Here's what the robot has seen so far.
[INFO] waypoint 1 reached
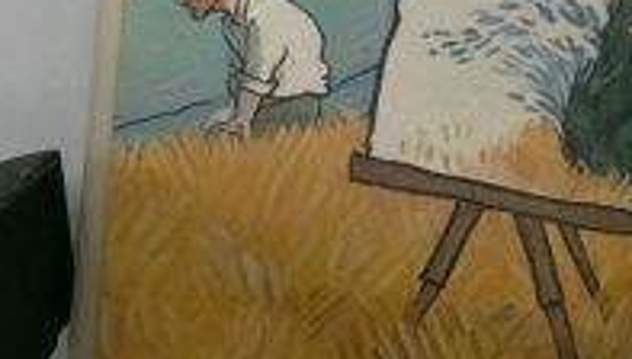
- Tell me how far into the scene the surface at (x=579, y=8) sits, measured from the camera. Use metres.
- 0.095m
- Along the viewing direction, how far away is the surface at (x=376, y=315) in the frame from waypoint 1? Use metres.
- 0.089m
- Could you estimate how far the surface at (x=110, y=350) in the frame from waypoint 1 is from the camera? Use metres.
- 0.084m
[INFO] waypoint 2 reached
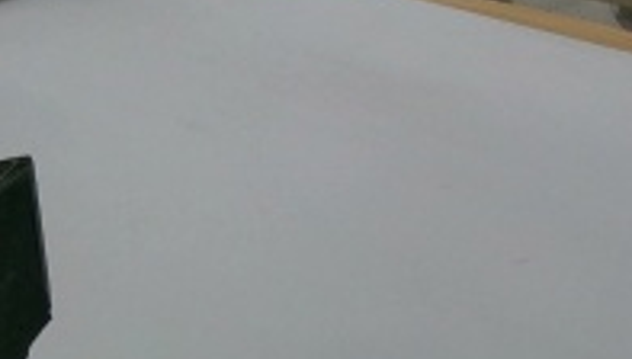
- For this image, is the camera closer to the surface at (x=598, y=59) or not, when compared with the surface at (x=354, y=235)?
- No
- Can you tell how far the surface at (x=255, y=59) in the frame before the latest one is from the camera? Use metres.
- 0.094m
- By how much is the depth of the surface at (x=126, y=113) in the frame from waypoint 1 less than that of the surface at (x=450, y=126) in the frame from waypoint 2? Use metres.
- 0.226m
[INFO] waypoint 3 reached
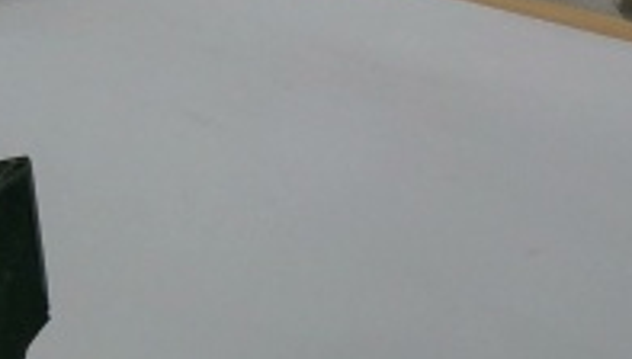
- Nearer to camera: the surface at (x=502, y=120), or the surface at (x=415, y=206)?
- The surface at (x=415, y=206)
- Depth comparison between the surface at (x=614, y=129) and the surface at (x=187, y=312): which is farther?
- The surface at (x=614, y=129)
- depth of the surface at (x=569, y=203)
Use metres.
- 0.266m
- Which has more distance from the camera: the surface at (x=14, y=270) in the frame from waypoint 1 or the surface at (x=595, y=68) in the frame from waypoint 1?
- The surface at (x=595, y=68) in the frame from waypoint 1
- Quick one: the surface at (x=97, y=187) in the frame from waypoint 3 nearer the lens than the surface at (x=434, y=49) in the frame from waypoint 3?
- Yes
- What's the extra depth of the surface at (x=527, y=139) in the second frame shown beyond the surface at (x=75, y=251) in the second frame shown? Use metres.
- 0.078m
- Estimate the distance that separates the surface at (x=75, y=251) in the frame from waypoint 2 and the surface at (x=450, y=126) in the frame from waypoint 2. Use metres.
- 0.173m
